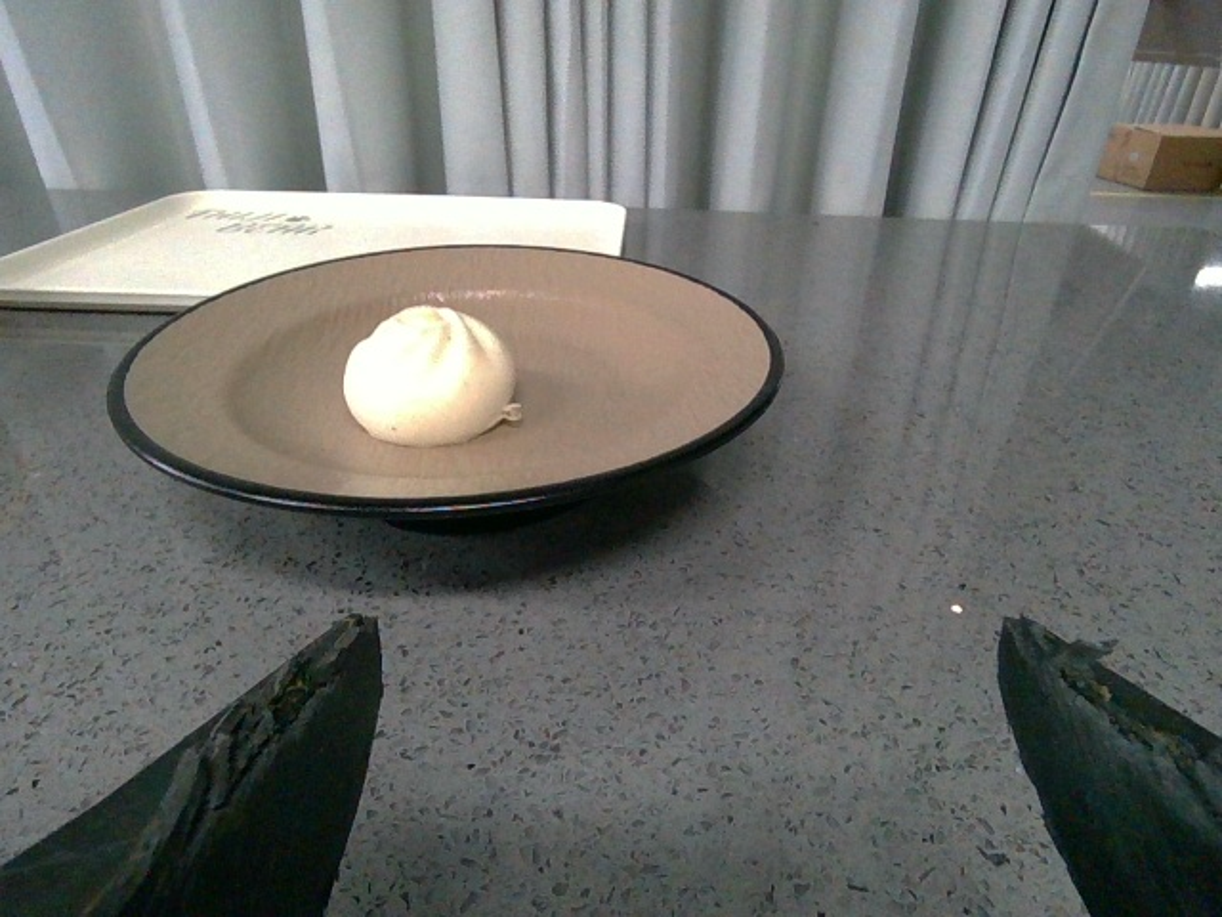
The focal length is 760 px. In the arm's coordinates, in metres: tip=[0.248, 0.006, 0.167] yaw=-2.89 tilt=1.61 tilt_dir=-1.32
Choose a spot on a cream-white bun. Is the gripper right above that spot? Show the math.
Cream-white bun: at (430, 375)
Spot straight below the gripper: below the image
Offset right in the image ≈ -0.064 m
Offset up in the image ≈ 0.144 m
Image right, in the arm's axes = (cos(yaw), sin(yaw)) = (cos(-2.89), sin(-2.89)) = (-0.969, -0.249)
Image up, in the arm's axes = (-sin(yaw), cos(yaw)) = (0.249, -0.969)
Move = offset right × image right + offset up × image up = -0.064 × (-0.969, -0.249) + 0.144 × (0.249, -0.969) = (0.098, -0.124) m
New position = tip + move = (0.248, 0.006) + (0.098, -0.124) = (0.346, -0.118) m
Distance to move = √(0.098² + (-0.124)²) = 0.158 m
Lined up (within 0.02 m)? 0.158 ≥ 0.02, so no
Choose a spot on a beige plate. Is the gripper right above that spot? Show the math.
Beige plate: at (631, 352)
Spot straight below the gripper: below the image
Offset right in the image ≈ -0.001 m
Offset up in the image ≈ 0.217 m
Image right, in the arm's axes = (cos(yaw), sin(yaw)) = (cos(-2.89), sin(-2.89)) = (-0.969, -0.249)
Image up, in the arm's axes = (-sin(yaw), cos(yaw)) = (0.249, -0.969)
Move = offset right × image right + offset up × image up = -0.001 × (-0.969, -0.249) + 0.217 × (0.249, -0.969) = (0.055, -0.210) m
New position = tip + move = (0.248, 0.006) + (0.055, -0.210) = (0.303, -0.204) m
Distance to move = √(0.055² + (-0.210)²) = 0.217 m
Lined up (within 0.02 m)? 0.217 ≥ 0.02, so no
